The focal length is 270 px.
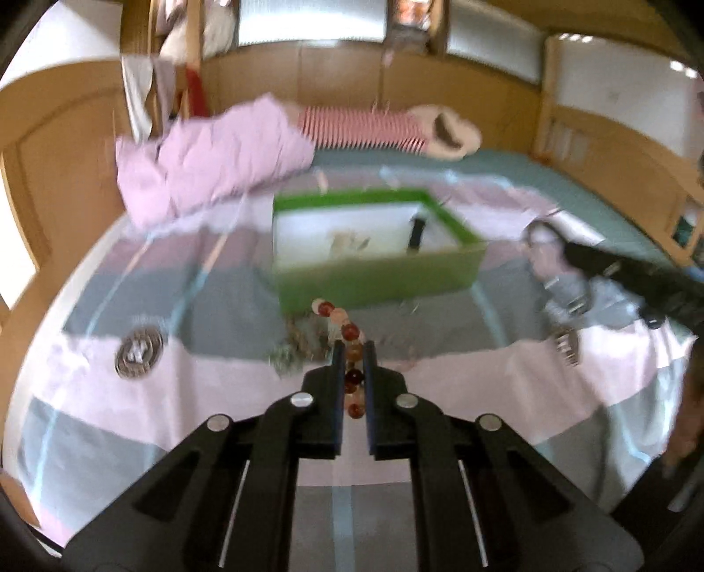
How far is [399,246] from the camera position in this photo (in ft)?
1.457

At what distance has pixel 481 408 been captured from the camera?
230 millimetres

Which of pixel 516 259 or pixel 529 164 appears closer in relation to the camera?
pixel 516 259

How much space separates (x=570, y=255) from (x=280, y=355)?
277 millimetres

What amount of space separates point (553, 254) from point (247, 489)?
626 millimetres

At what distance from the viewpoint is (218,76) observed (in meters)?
0.862

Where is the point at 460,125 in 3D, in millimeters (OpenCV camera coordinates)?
(476, -673, 976)

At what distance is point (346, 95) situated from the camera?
3.447ft

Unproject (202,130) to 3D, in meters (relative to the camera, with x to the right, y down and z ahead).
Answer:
(-0.391, -0.389, 0.551)

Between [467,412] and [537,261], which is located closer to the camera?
[467,412]

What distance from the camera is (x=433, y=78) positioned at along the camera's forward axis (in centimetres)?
103.1

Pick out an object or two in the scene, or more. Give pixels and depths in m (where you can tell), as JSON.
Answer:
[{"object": "patterned bedspread", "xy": [176, 396], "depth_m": 0.210}, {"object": "red-and-amber bead bracelet", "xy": [348, 335]}, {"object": "green box", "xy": [379, 282], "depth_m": 0.318}]

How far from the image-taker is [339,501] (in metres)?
0.165

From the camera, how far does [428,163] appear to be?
0.869m

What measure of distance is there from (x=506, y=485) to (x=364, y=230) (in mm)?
453

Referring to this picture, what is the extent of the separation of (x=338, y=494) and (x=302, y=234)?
0.385 metres

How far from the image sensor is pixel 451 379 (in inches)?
10.23

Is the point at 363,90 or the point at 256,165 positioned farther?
the point at 363,90
